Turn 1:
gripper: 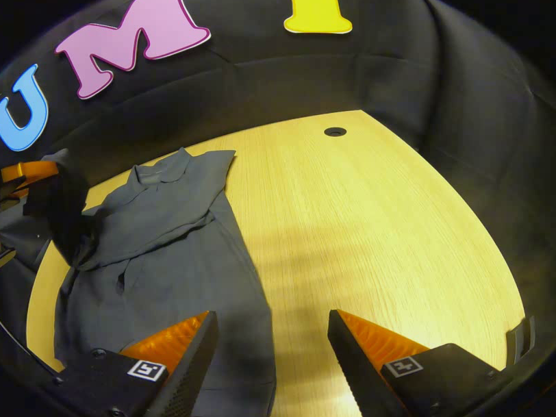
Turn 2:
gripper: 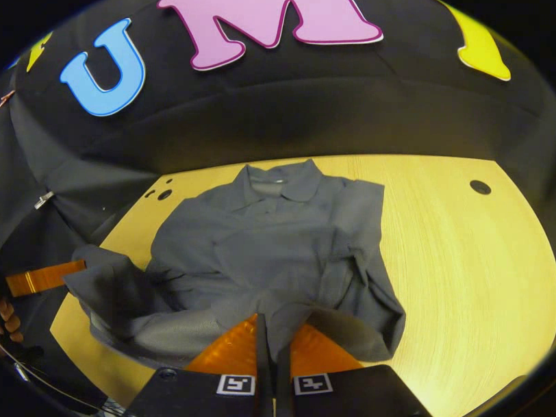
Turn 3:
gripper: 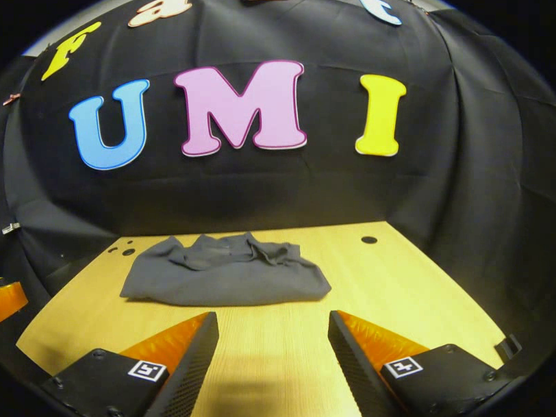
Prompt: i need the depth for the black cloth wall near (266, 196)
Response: 70.2 cm.

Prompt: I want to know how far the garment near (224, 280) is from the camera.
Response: 48.7 cm.

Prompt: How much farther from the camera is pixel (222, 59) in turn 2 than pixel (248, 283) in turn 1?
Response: 5.9 cm.

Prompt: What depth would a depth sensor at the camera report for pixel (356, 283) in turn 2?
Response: 25.1 cm.

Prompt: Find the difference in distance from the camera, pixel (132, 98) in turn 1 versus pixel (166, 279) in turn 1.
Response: 11.2 cm.

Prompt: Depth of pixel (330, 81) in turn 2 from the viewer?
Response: 34.6 cm.

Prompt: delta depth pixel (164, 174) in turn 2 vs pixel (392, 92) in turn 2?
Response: 43.2 cm.

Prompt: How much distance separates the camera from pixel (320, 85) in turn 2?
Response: 35.8 cm.

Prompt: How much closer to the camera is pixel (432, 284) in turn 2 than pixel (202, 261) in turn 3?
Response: 36.6 cm.

